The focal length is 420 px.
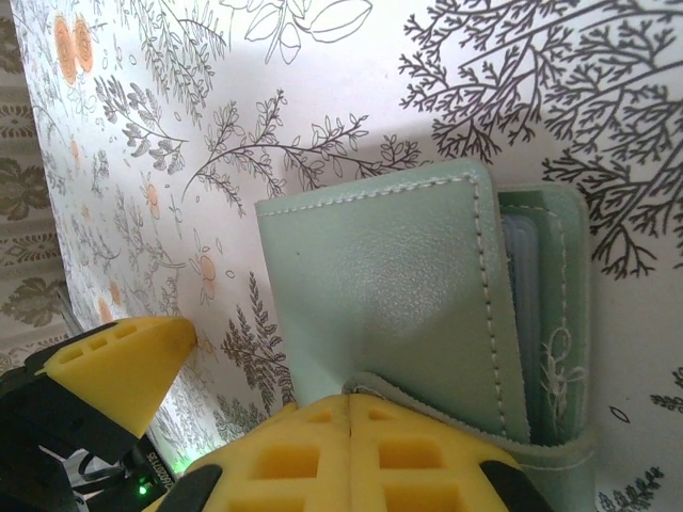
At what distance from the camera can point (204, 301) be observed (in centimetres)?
18.9

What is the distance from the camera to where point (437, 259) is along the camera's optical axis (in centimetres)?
7.2

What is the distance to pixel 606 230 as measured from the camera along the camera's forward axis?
67 mm

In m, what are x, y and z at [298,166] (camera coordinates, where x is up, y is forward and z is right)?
(0.025, 0.120, -0.013)

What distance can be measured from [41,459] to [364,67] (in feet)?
0.618

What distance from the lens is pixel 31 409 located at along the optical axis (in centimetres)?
16.9

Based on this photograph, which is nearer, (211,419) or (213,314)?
(213,314)

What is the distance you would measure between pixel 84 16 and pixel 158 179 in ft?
0.350

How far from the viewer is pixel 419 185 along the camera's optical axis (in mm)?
71

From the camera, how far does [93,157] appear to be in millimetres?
266

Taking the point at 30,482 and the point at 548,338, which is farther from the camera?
the point at 30,482

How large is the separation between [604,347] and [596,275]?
0.013 m

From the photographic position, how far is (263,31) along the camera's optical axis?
0.385 ft

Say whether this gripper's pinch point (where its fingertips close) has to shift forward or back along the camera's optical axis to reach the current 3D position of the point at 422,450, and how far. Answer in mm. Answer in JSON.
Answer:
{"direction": "back", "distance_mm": 22}

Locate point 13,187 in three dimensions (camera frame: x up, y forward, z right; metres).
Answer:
(0.074, 0.444, -0.357)

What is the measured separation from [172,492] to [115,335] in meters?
0.161

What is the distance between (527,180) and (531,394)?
1.54 inches

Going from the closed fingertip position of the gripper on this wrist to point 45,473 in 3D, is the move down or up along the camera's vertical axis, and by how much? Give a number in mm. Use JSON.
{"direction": "down", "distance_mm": 47}

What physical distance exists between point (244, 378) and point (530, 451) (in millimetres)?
133

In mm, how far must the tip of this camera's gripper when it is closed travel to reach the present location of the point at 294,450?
25

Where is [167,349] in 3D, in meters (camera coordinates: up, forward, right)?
(-0.045, 0.201, -0.086)

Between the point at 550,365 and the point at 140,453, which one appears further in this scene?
the point at 140,453

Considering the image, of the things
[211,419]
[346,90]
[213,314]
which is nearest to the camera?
[346,90]

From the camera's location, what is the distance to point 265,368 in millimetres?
162

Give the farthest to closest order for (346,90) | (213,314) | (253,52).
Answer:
1. (213,314)
2. (253,52)
3. (346,90)

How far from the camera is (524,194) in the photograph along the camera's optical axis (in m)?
0.072

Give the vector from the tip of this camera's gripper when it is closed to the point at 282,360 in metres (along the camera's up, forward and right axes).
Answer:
(-0.002, 0.058, -0.024)
